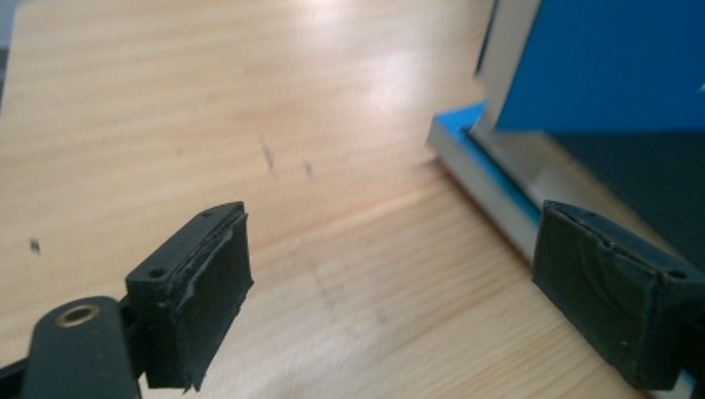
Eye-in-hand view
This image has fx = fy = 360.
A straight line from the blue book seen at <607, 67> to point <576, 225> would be 97 mm long.
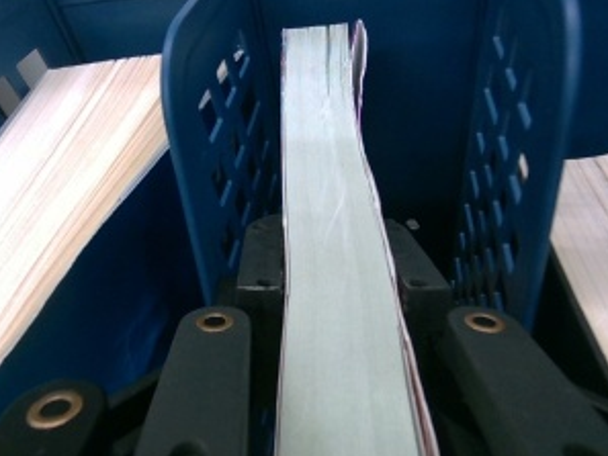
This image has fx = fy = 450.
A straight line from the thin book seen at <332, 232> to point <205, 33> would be 70 mm long.
